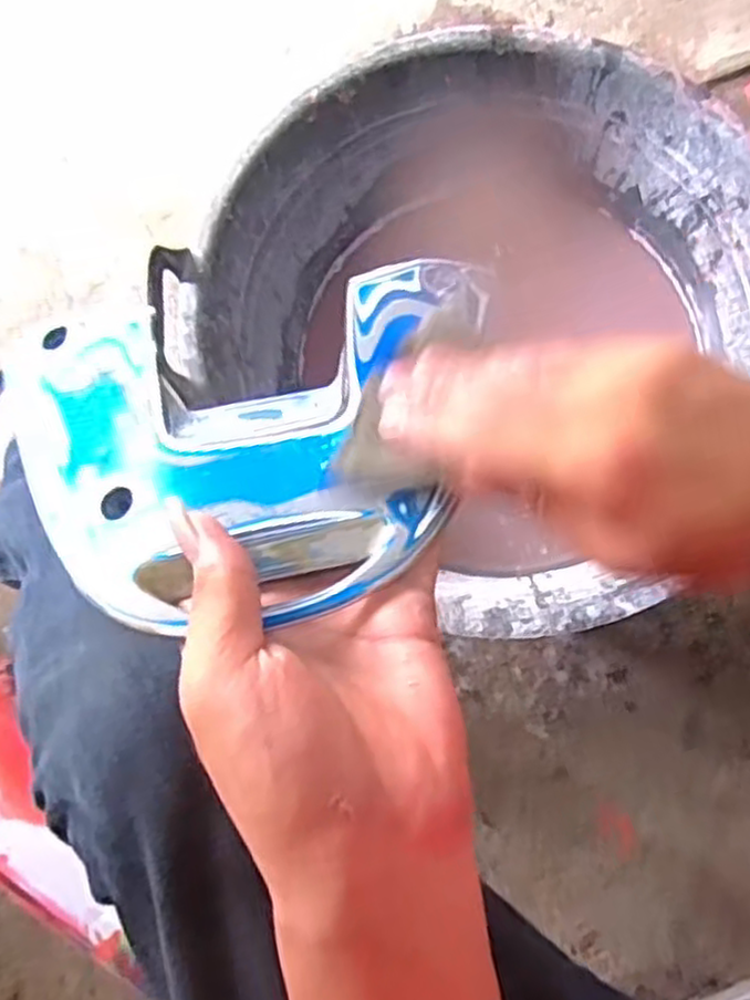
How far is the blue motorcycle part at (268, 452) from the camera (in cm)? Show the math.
Opposite edges: (0, 410), (483, 327)
Actual span ≈ 19.9 cm
Span in the image = √((483 − 0)² + (410 − 327)²) = 490 px
Focal length ≈ 780 px
Depth = focal length × actual span ÷ span in the image = 780 × 19.9 ÷ 490 = 31.7 cm
